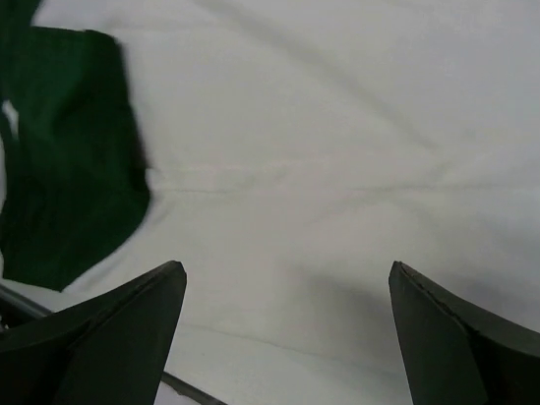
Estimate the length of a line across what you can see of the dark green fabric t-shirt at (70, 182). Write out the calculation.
True size ≈ 23.0 cm
Edges: (64, 29), (75, 278)
Apparent size = sqrt((75 - 64)^2 + (278 - 29)^2) = 249 px
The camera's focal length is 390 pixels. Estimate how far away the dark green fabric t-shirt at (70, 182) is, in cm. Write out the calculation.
Distance from the camera = focal length * true size / apparent size = 390 * 23.0 / 249 = 36.0 cm
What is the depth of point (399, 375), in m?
0.251
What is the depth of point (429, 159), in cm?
22.1
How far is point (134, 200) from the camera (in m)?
0.327
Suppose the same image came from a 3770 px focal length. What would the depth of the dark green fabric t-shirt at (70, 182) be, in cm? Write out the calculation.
Distance from the camera = focal length * true size / apparent size = 3770 * 23.0 / 249 = 348.2 cm
